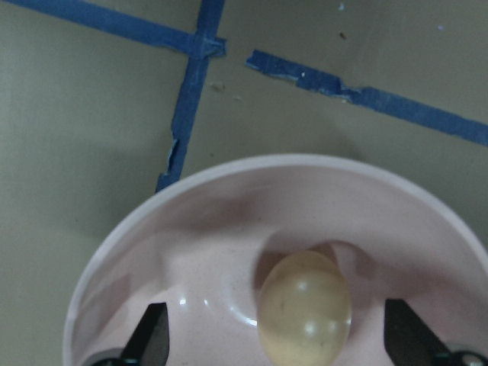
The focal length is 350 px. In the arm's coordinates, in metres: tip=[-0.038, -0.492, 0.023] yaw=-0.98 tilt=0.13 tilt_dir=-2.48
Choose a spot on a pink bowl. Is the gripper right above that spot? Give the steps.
Pink bowl: pixel (190, 228)
Where the gripper would land: (273, 310)
Error right in the picture: about -0.038 m
Error up in the picture: about 0.036 m
Picture right, in the arm's axes = (cos(yaw), sin(yaw)) = (cos(-0.98), sin(-0.98)) = (0.557, -0.830)
Picture up, in the arm's axes = (-sin(yaw), cos(yaw)) = (0.830, 0.557)
Move = error right * picture right + error up * picture up = -0.038 * (0.557, -0.830) + 0.036 * (0.830, 0.557) = (0.009, 0.052) m
Target = tip + move = (-0.038, -0.492) + (0.009, 0.052) = (-0.029, -0.440) m
Distance to move = sqrt(0.009^2 + 0.052^2) = 0.053 m
Lined up (within 0.02 m)? 0.053 >= 0.02, so no
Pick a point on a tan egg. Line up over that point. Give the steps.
Tan egg: pixel (305, 308)
Where the gripper would land: (273, 310)
Error right in the picture: about 0.013 m
Error up in the picture: about 0.008 m
Picture right, in the arm's axes = (cos(yaw), sin(yaw)) = (cos(-0.98), sin(-0.98)) = (0.557, -0.830)
Picture up, in the arm's axes = (-sin(yaw), cos(yaw)) = (0.830, 0.557)
Move = error right * picture right + error up * picture up = 0.013 * (0.557, -0.830) + 0.008 * (0.830, 0.557) = (0.014, -0.006) m
Target = tip + move = (-0.038, -0.492) + (0.014, -0.006) = (-0.024, -0.498) m
Distance to move = sqrt(0.014^2 + (-0.006)^2) = 0.015 m
Lined up to begin with (within 0.02 m)? 0.015 < 0.02, so yes
